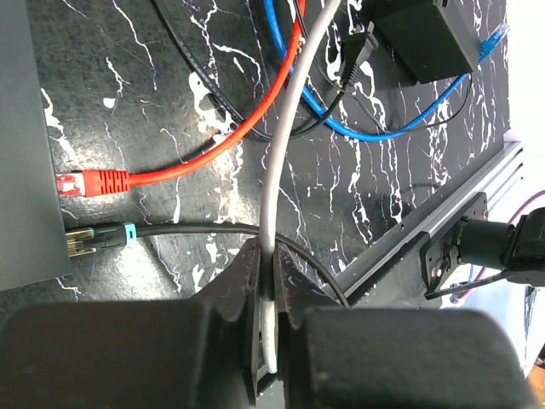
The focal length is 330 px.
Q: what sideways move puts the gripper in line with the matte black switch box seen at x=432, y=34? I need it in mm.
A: It comes to 146 mm right.
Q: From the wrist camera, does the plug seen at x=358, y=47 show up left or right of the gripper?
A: Easy: right.
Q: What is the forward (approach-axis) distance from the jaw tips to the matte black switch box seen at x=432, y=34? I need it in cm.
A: 23.6 cm forward.
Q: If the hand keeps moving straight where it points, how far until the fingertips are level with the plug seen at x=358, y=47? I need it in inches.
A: 7.9 in forward.
